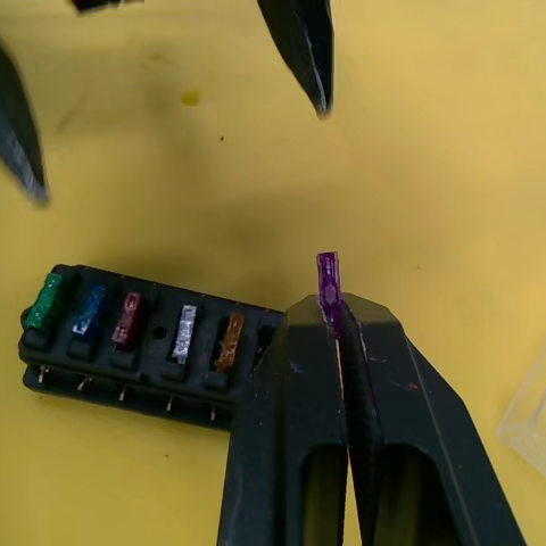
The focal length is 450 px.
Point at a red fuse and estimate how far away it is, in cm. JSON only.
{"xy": [124, 336], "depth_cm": 14.0}
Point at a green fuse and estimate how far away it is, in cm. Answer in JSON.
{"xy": [41, 317], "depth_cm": 14.0}
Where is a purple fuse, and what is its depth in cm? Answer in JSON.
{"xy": [329, 278], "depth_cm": 9.5}
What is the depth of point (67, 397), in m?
0.156
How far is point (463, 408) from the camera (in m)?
0.066
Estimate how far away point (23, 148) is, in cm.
10.3
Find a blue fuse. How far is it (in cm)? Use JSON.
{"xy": [87, 324], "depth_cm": 14.1}
